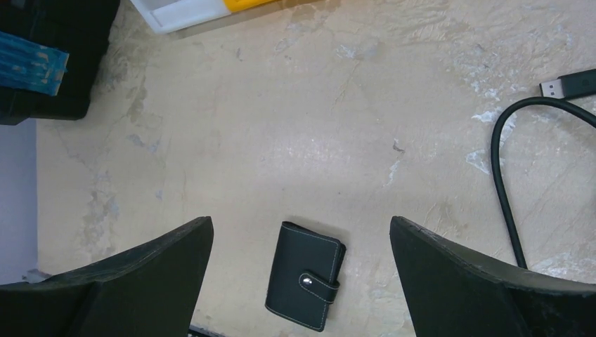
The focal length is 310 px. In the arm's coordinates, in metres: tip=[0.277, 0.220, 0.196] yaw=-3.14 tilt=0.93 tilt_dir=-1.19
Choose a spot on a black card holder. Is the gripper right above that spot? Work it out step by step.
Black card holder: pixel (303, 289)
Spot straight below the gripper: (381, 202)
Error right in the image: about -0.081 m
Error up in the image: about -0.097 m
Image right, in the arm's axes = (cos(yaw), sin(yaw)) = (cos(-3.14), sin(-3.14)) = (-1.000, -0.002)
Image up, in the arm's axes = (-sin(yaw), cos(yaw)) = (0.002, -1.000)
Move = error right * image right + error up * image up = -0.081 * (-1.000, -0.002) + (-0.097) * (0.002, -1.000) = (0.081, 0.097) m
New position = tip + move = (0.277, 0.220) + (0.081, 0.097) = (0.358, 0.317) m
Length of the move = sqrt(0.081^2 + 0.097^2) = 0.126 m
Lined up (within 0.02 m)? 0.126 >= 0.02, so no
